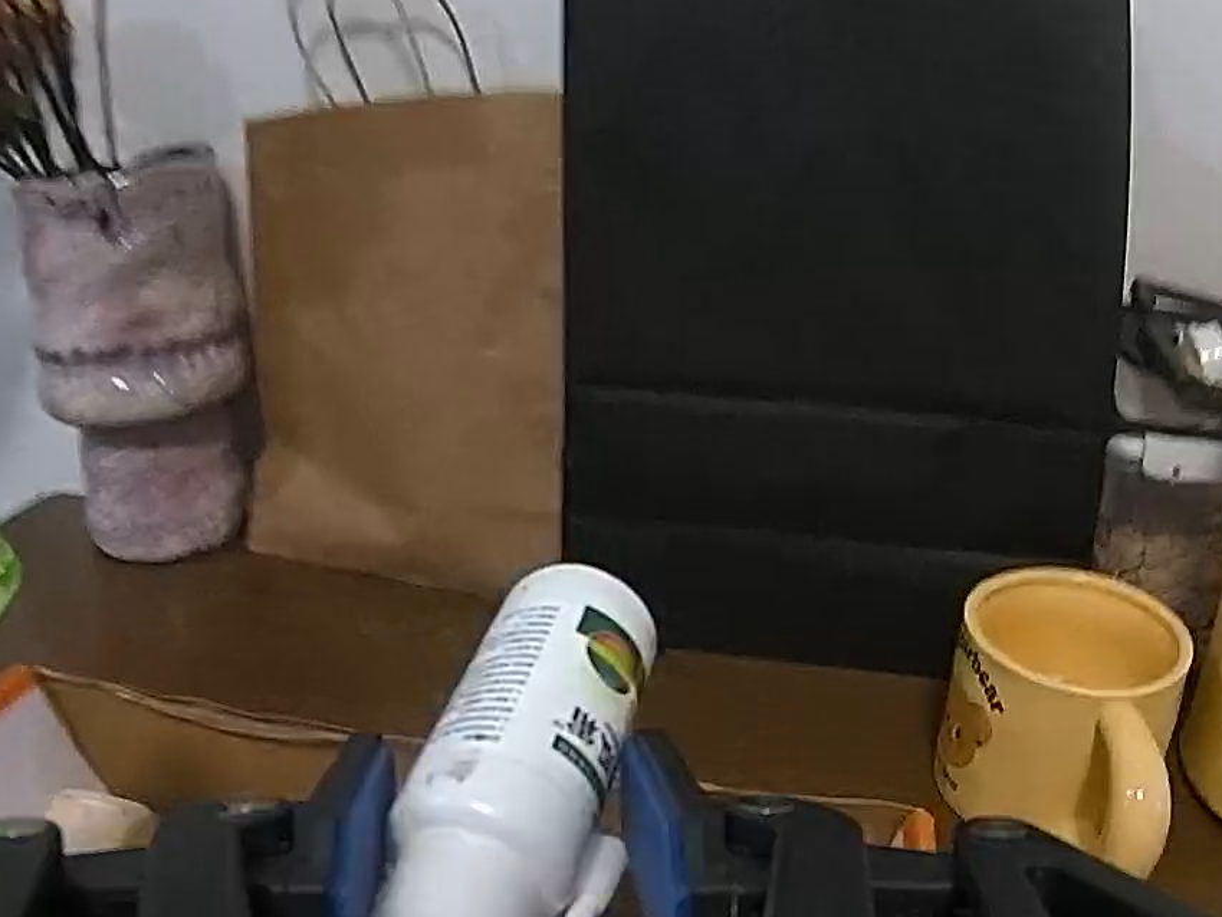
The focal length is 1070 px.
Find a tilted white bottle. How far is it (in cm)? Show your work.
Location: (516, 775)
Edge pixels: (404, 780), (591, 852)
Span in the image = √((591 - 404)² + (852 - 780)²) = 200 px
Physical span ≈ 2.6 cm
Depth = focal length · physical span / span in the image = 1070 · 2.6 / 200 = 13.9 cm
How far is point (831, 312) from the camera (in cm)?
44.5
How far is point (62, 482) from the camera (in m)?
0.795
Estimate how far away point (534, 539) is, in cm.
55.8
